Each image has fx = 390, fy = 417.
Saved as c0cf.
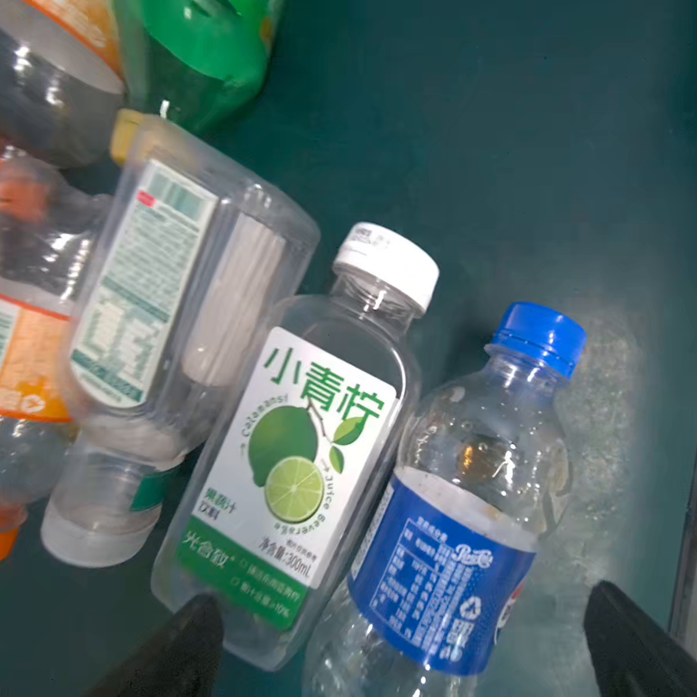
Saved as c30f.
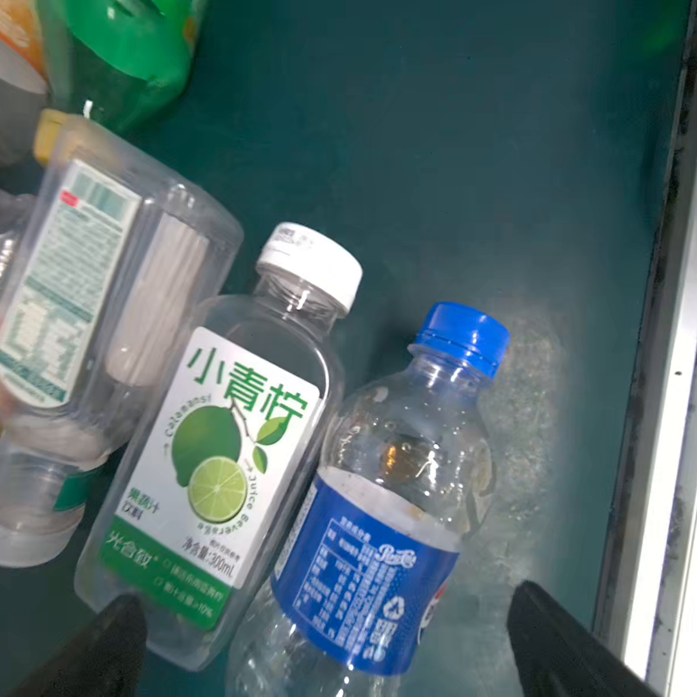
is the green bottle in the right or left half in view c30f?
Left
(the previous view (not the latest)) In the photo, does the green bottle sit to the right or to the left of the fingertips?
Left
